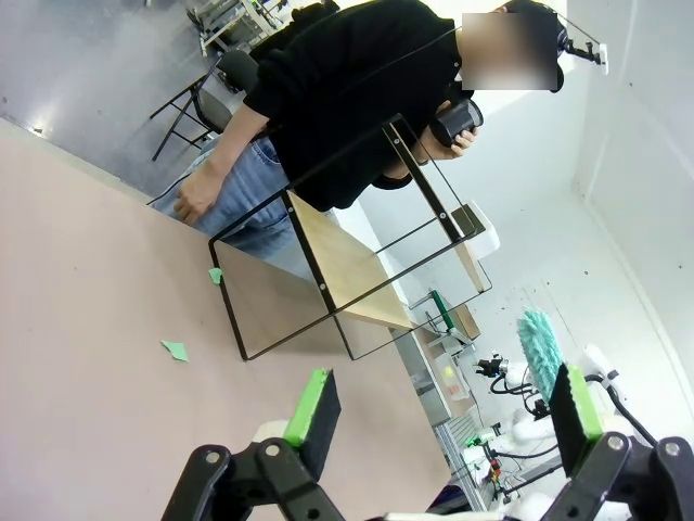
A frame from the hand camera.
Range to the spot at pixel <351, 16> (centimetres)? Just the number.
65.6
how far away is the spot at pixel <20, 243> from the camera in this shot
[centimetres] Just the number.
32.1
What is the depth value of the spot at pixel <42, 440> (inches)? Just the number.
9.6
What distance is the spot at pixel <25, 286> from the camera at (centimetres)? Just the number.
30.9
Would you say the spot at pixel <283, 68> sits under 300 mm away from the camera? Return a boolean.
False
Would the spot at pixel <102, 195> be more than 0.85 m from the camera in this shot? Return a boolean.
False
